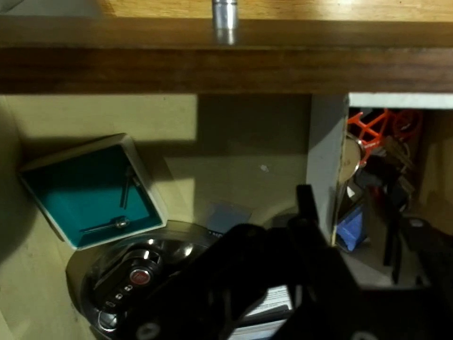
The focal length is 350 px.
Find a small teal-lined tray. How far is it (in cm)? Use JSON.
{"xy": [75, 182], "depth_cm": 23.6}
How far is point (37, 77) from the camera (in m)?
0.11
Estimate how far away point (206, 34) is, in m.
0.13
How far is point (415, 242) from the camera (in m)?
0.11
